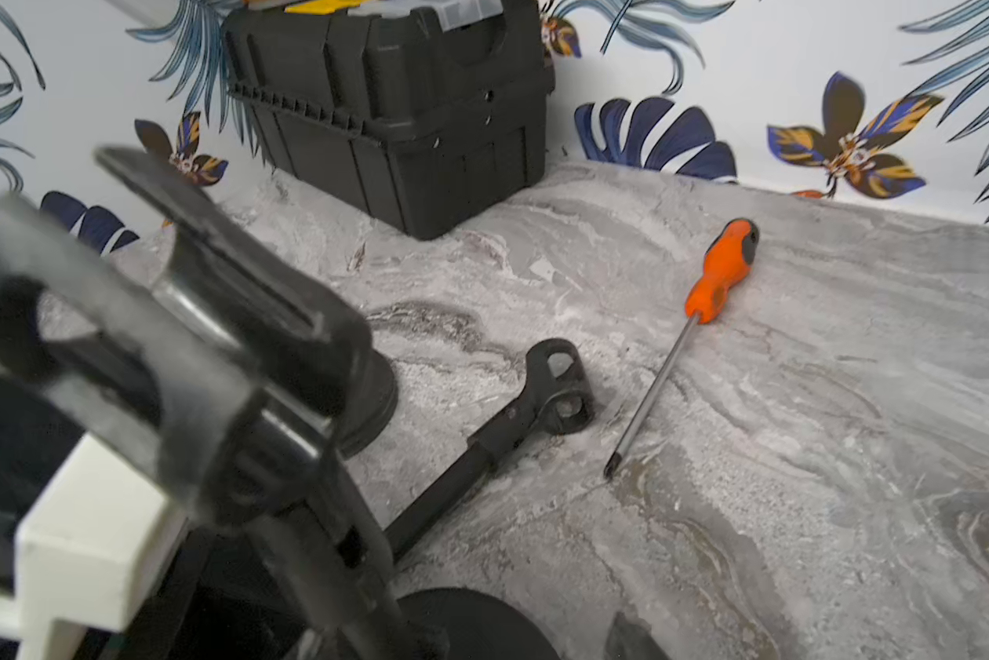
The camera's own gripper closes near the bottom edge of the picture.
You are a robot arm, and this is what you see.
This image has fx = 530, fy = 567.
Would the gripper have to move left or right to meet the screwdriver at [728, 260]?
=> Right!
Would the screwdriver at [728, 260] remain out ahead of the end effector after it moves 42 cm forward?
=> No.
